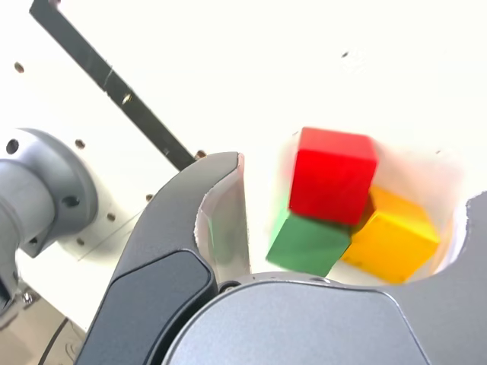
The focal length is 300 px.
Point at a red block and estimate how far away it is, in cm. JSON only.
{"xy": [332, 174], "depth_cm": 15.4}
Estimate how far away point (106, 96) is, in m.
0.211
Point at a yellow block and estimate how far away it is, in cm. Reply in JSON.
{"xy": [392, 236], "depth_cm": 16.6}
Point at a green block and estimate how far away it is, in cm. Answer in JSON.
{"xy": [308, 243], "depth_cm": 17.9}
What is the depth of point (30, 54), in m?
0.210
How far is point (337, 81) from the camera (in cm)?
17.0
